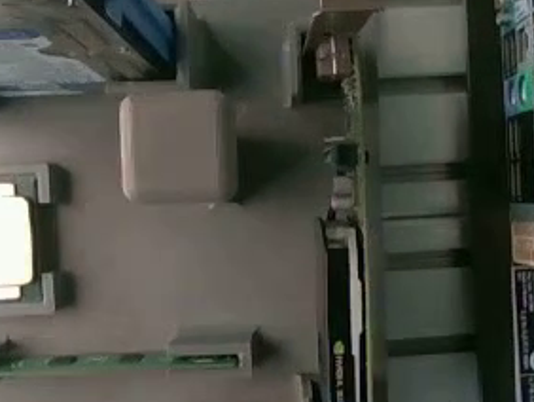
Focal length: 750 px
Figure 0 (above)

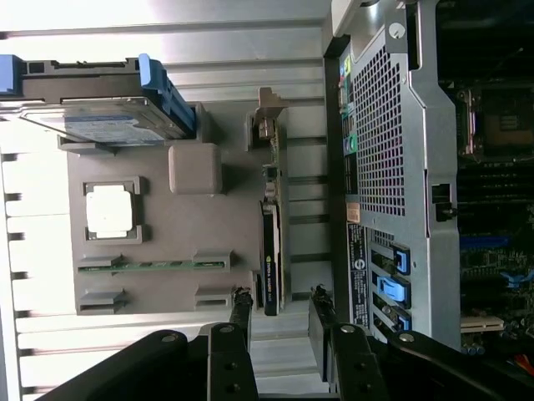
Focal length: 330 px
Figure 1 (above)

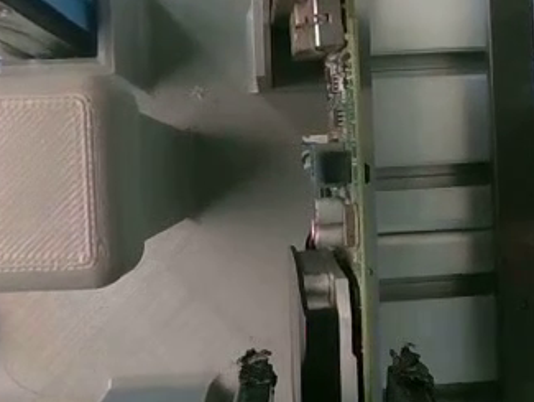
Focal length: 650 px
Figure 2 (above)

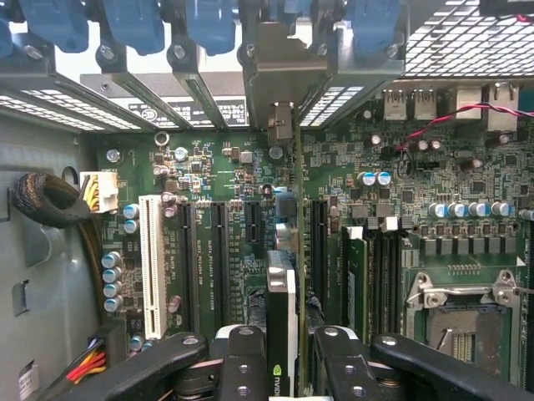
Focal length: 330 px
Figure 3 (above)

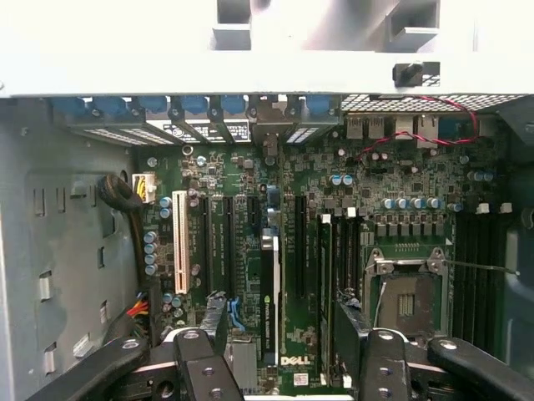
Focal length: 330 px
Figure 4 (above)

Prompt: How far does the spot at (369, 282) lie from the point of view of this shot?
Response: Around 29.1 cm.

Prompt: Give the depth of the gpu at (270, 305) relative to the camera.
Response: Around 22.0 cm.

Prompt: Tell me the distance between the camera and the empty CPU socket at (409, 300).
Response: Around 29.3 cm.

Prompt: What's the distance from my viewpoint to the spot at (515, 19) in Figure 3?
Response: Around 10.4 cm.

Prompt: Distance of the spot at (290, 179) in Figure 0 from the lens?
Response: Around 33.6 cm.

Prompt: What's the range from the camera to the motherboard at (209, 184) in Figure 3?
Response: Around 20.4 cm.

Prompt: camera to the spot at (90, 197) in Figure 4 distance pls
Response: Around 21.1 cm.

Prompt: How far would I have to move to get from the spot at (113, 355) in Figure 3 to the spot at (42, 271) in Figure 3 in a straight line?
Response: Around 6.6 cm.

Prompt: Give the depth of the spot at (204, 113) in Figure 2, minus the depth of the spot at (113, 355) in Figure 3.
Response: 3.5 cm.

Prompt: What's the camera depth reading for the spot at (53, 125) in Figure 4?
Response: Around 17.2 cm.

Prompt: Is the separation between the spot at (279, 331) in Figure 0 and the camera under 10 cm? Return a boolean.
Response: False

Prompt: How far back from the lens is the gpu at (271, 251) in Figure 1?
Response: Around 25.6 cm.

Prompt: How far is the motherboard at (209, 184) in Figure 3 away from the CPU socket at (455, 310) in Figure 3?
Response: Around 17.7 cm.

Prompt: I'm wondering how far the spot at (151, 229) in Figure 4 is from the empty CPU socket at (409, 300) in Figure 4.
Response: Around 23.7 cm.

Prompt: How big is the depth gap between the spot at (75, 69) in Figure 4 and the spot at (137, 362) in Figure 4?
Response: Around 4.1 cm.

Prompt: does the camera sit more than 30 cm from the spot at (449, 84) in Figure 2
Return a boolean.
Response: False

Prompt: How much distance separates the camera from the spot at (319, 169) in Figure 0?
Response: Around 33.5 cm.

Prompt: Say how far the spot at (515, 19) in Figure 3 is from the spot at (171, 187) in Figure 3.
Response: Around 17.6 cm.

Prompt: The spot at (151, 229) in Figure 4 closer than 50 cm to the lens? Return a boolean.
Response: True

